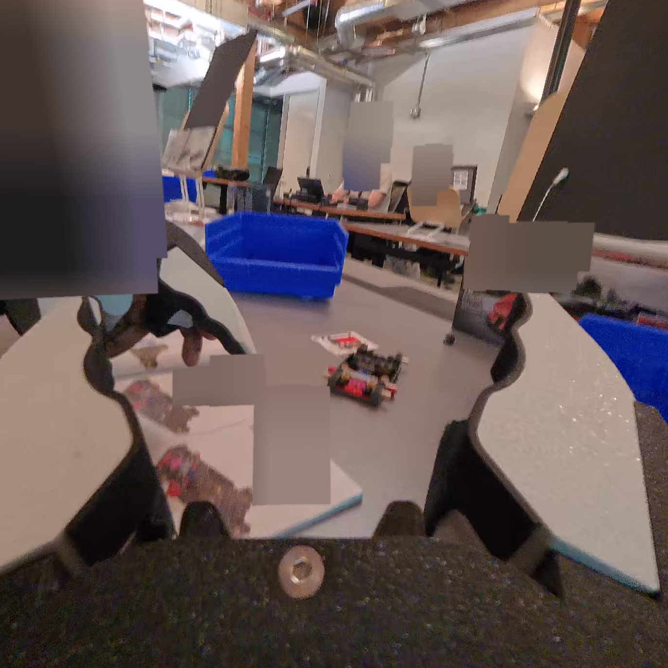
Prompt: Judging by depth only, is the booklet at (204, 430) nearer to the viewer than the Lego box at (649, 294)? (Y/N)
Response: Y.

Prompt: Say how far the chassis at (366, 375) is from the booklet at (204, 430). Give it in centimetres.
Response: 16 centimetres.

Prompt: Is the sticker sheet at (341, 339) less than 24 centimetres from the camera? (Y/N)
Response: N.

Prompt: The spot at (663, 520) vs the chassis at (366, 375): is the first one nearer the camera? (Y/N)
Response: Y.

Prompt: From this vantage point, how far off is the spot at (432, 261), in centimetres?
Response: 216 centimetres.

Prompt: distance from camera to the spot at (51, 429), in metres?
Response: 0.07 metres.

